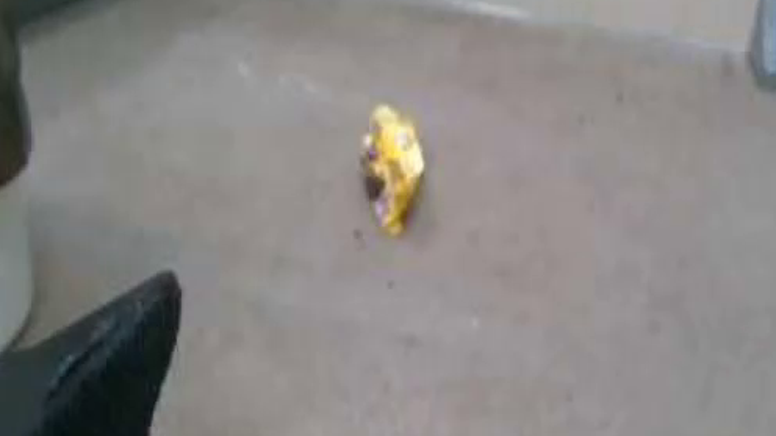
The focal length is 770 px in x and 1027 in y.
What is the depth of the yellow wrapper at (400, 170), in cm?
95.9
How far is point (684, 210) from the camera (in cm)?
94.7
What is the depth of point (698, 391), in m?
0.69
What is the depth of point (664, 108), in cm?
119.7
